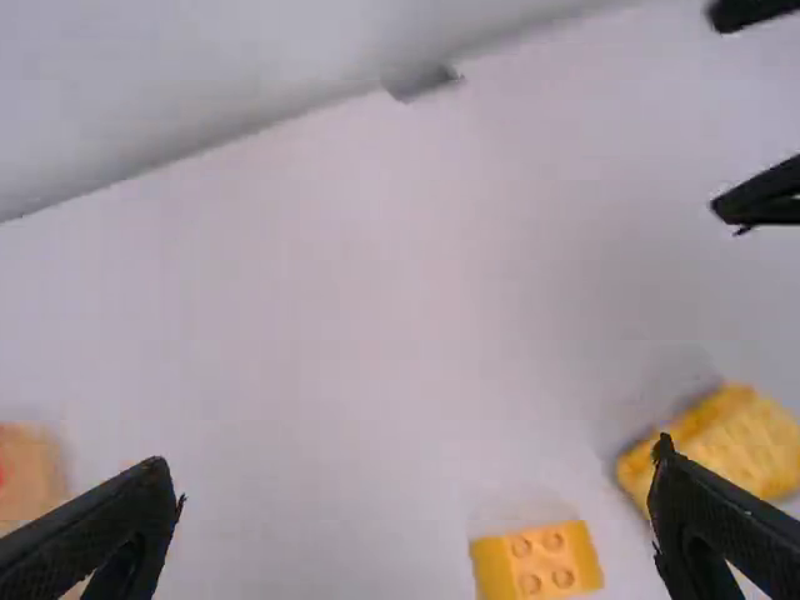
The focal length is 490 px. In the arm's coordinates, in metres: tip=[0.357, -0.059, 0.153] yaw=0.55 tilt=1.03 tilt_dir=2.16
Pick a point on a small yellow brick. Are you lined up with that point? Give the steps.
Small yellow brick: pixel (536, 563)
Where the gripper would land, going straight down: (435, 566)
Offset right in the image ≈ 0.050 m
Offset up in the image ≈ 0.000 m
Image right, in the arm's axes = (cos(yaw), sin(yaw)) = (cos(0.55), sin(0.55)) = (0.853, 0.523)
Image up, in the arm's axes = (-sin(yaw), cos(yaw)) = (-0.523, 0.853)
Move = offset right · image right + offset up · image up = 0.050 · (0.853, 0.523) + 0.000 · (-0.523, 0.853) = (0.043, 0.026) m
Target = tip + move = (0.357, -0.059) + (0.043, 0.026) = (0.400, -0.033) m
Length of the move = √(0.043² + 0.026²) = 0.050 m
Lined up (within 0.02 m)? 0.050 ≥ 0.02, so no
